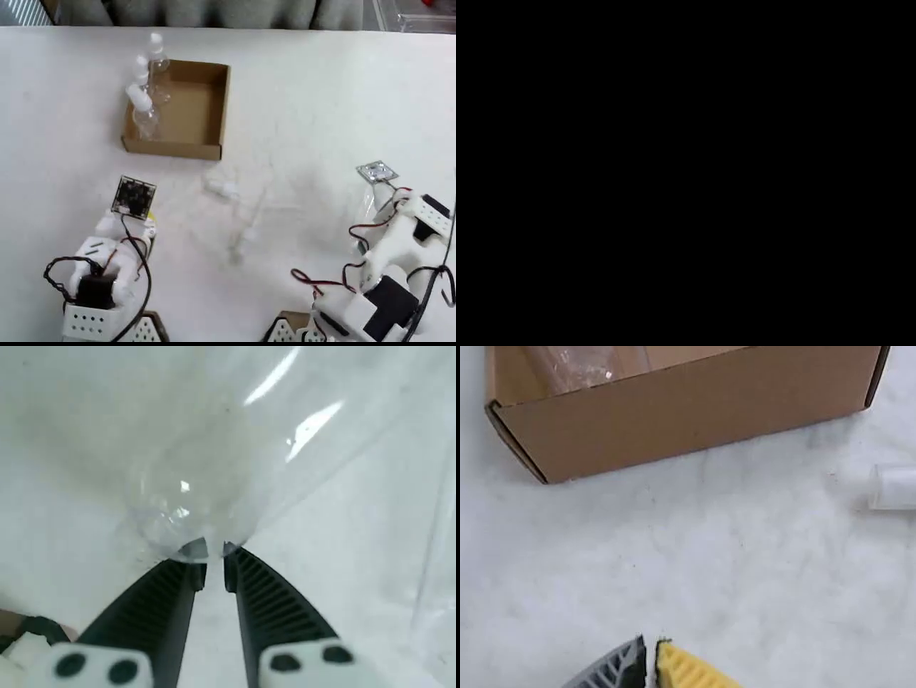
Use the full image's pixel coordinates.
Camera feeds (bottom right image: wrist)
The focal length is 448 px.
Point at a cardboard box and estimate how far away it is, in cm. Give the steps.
Location: (695, 415)
Opposite edges: (486, 403), (870, 403)
Size in pixels = 870 - 486 = 384 px
Real size ≈ 16.3 cm
Distance from the camera = focal length * real size / size in pixels = 448 * 16.3 / 384 = 19.0 cm
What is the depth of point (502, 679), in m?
0.182
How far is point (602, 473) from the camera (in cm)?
21.6
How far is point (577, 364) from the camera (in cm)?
24.3
